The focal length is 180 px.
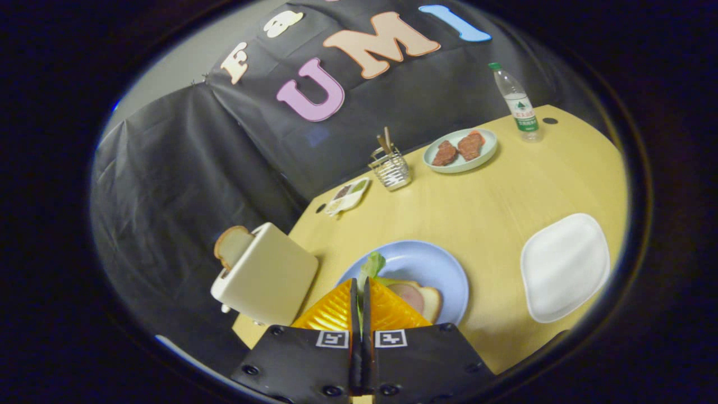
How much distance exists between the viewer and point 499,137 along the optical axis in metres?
0.368

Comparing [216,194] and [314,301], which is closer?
[314,301]

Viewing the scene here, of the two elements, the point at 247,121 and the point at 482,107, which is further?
the point at 247,121

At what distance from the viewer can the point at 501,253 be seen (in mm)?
192

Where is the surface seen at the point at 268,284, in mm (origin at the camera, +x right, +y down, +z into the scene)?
(-184, 167, 292)

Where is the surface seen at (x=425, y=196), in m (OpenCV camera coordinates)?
(0.134, -0.033, 0.390)

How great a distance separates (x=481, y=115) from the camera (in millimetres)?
527

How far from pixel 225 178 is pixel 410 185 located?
2.765ft

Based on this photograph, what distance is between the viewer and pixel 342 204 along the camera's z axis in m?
0.587

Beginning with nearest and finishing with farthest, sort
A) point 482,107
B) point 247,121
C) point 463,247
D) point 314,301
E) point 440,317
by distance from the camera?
point 440,317, point 463,247, point 314,301, point 482,107, point 247,121

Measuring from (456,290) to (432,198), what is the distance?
0.235 metres

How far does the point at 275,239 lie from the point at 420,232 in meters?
0.288

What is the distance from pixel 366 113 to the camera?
2.222 ft

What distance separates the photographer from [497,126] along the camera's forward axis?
408 millimetres

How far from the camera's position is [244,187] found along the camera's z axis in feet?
2.586

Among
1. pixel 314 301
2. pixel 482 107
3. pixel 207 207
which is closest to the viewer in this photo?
pixel 314 301

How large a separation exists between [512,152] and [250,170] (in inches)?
43.26

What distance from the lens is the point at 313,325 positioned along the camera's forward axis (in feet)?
0.253

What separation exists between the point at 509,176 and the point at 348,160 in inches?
28.40

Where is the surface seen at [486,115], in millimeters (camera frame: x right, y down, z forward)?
(484, -424, 517)

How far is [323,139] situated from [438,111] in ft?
1.767

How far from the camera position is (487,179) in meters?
0.304

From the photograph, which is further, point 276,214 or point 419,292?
point 276,214
